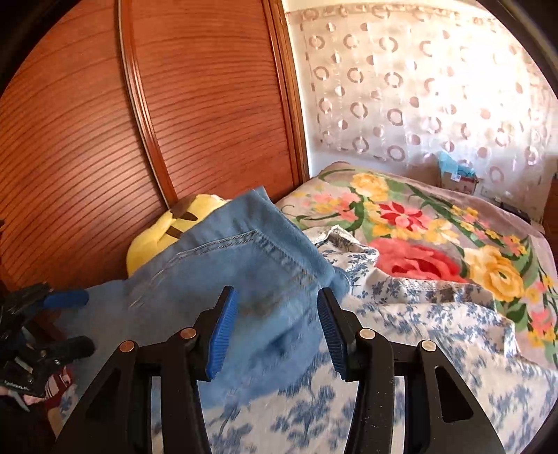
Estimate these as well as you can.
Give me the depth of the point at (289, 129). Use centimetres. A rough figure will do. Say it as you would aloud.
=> one hundred centimetres
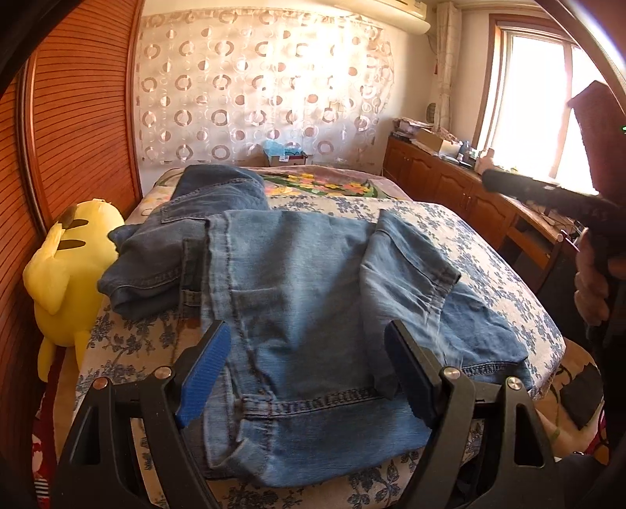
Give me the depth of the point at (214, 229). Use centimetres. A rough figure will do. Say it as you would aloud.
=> eighteen centimetres
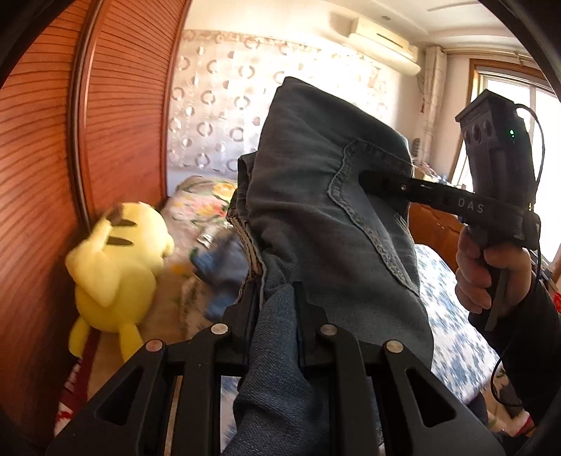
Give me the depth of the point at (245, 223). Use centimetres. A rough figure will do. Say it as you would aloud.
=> fifteen centimetres
